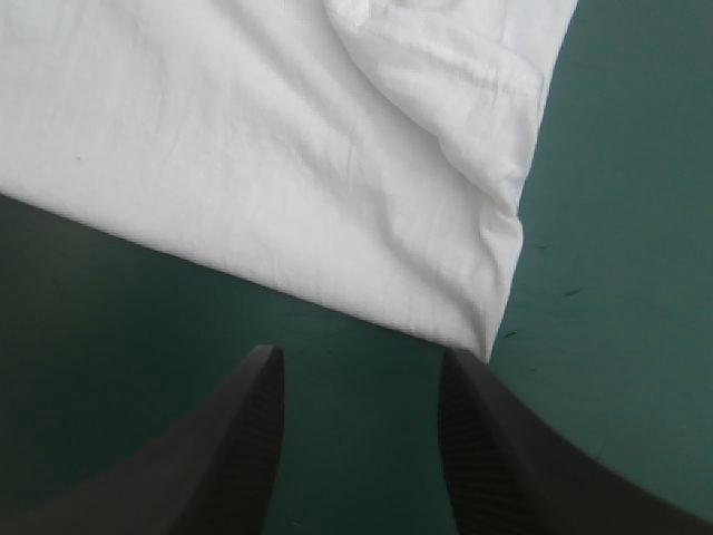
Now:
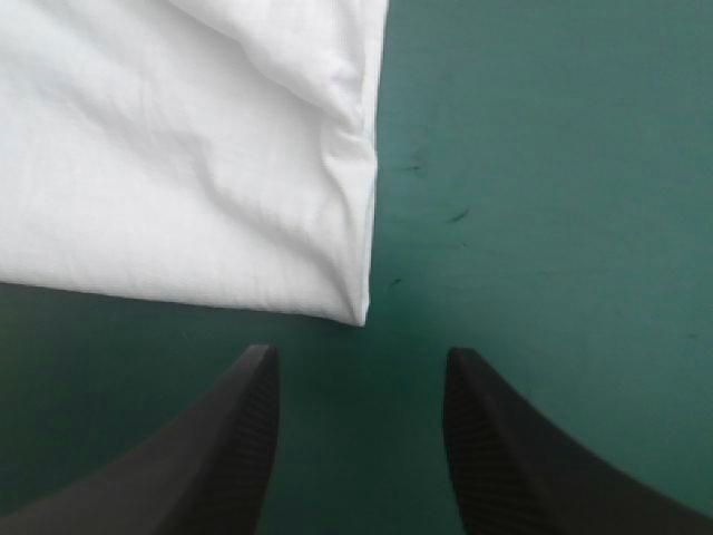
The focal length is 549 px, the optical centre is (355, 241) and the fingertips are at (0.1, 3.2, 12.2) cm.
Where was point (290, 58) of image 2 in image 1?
[476, 157]
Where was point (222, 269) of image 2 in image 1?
[385, 296]
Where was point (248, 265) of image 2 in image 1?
[406, 297]
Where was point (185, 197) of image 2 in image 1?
[366, 236]
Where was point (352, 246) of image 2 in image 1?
[497, 302]
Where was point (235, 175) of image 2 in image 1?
[408, 228]
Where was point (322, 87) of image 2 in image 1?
[496, 181]
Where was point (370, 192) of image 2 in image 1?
[515, 263]
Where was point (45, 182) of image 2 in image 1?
[266, 204]
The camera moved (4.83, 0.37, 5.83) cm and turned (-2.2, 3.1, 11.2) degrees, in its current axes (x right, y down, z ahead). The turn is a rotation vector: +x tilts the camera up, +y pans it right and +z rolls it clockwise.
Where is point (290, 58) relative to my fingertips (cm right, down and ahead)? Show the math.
In image 1: (476, 157)
Lens distortion: small
With the camera's turn undone = (476, 157) rotated by (2.2, -3.1, -11.2) degrees = (426, 117)
Disparity in x = 426 - 290 = 136 px
Pixels from centre = 426 - 355 = 71 px
Depth = (focal length · move right - pixels from centre · move ahead) / disparity = (549 · 4.83 - 71 · 5.83) / 136 = (2651.67 - 413.93) / 136 = 2237.74 / 136 = 16.5 cm
Right of the camera = (x - centre x) · depth / focal length = (290 - 355) · 16.5 / 549 = -2.0 cm
Down from the camera = (y - centre y) · depth / focal length = (58 - 241) · 16.5 / 549 = -5.5 cm
Offset = (right, down, depth) - fingertips = (-2.0, -5.5, 16.5) - (0.1, 3.2, 12.2) = (-2.1, -8.7, 4.3) cm
If I closed now, would that point be between the fingertips? no
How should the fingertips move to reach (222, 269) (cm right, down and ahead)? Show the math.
In image 1: (385, 296)
Lens distortion: small
With the camera's turn undone = (385, 296) rotated by (2.2, -3.1, -11.2) degrees = (363, 271)
Disparity in x = 363 - 222 = 141 px
Pixels from centre = 363 - 355 = 8 px
Depth = (focal length · move right - pixels from centre · move ahead) / disparity = (549 · 4.83 - 8 · 5.83) / 141 = (2651.67 - 46.64) / 141 = 2605.03 / 141 = 18.5 cm
Right of the camera = (x - centre x) · depth / focal length = (222 - 355) · 18.5 / 549 = -4.5 cm
Down from the camera = (y - centre y) · depth / focal length = (269 - 241) · 18.5 / 549 = 0.9 cm
Offset = (right, down, depth) - fingertips = (-4.5, 0.9, 18.5) - (0.1, 3.2, 12.2) = (-4.6, -2.3, 6.3) cm
If I closed now, would that point be between the fingertips? no
